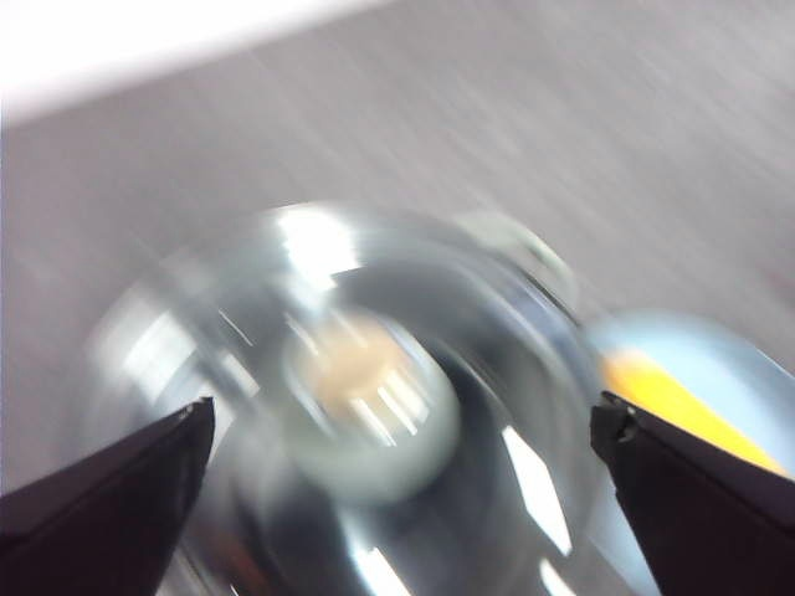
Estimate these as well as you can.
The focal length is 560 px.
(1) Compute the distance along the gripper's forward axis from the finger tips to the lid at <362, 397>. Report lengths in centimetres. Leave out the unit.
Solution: 9.2
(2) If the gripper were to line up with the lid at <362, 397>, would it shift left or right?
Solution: left
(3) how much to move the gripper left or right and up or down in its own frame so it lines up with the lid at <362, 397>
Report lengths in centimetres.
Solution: 1.9 left, then 5.0 down
